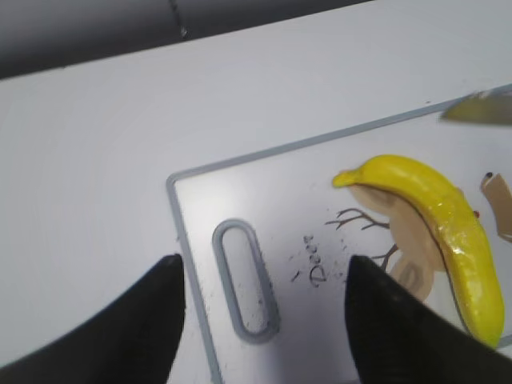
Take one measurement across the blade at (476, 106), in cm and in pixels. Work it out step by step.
Real size ≈ 2.7 cm
Endpoints: (476, 122), (477, 94)
Size in the image = √((477 - 476)² + (122 - 94)²) = 28 px
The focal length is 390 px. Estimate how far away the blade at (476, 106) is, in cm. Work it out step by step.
Depth = focal length × real size / size in the image = 390 × 2.7 / 28 = 37.6 cm
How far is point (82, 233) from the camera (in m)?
0.37
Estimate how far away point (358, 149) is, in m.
0.37
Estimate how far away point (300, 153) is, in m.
0.37
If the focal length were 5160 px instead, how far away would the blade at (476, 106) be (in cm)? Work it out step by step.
Depth = focal length × real size / size in the image = 5160 × 2.7 / 28 = 497.6 cm
